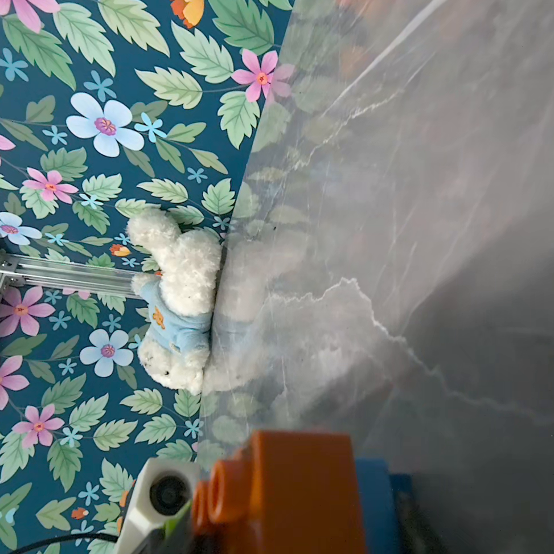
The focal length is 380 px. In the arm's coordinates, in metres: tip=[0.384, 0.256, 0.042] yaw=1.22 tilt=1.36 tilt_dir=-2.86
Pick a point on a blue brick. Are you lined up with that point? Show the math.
Blue brick: at (380, 524)
Going straight down, the gripper lands at: (411, 512)
Gap right in the picture ≈ 0.016 m (as if seen from straight overhead; perspective puts the point's pixel left of the landing spot)
Gap up in the picture ≈ -0.001 m
Picture right, in the arm's axes = (cos(yaw), sin(yaw)) = (cos(1.22), sin(1.22)) = (0.344, 0.939)
Picture up, in the arm's axes = (-sin(yaw), cos(yaw)) = (-0.939, 0.344)
Move = gap right × picture right + gap up × picture up = 0.016 × (0.344, 0.939) + (-0.001) × (-0.939, 0.344) = (0.006, 0.015) m
New position = tip + move = (0.384, 0.256) + (0.006, 0.015) = (0.390, 0.271) m
Distance to move = √(0.006² + 0.015²) = 0.016 m
Lined up (within 0.02 m)? 0.016 < 0.02, so yes
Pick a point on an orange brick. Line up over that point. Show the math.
Orange brick: at (284, 541)
Going straight down, the gripper lands at: (411, 512)
Gap right in the picture ≈ 0.029 m (as if seen from straight overhead; perspective puts the point's pixel left of the landing spot)
Gap up in the picture ≈ -0.003 m
Picture right, in the arm's axes = (cos(yaw), sin(yaw)) = (cos(1.22), sin(1.22)) = (0.344, 0.939)
Picture up, in the arm's axes = (-sin(yaw), cos(yaw)) = (-0.939, 0.344)
Move = gap right × picture right + gap up × picture up = 0.029 × (0.344, 0.939) + (-0.003) × (-0.939, 0.344) = (0.013, 0.026) m
New position = tip + move = (0.384, 0.256) + (0.013, 0.026) = (0.397, 0.282) m
Distance to move = √(0.013² + 0.026²) = 0.029 m
Already lined up (within 0.02 m)? 0.029 ≥ 0.02, so no
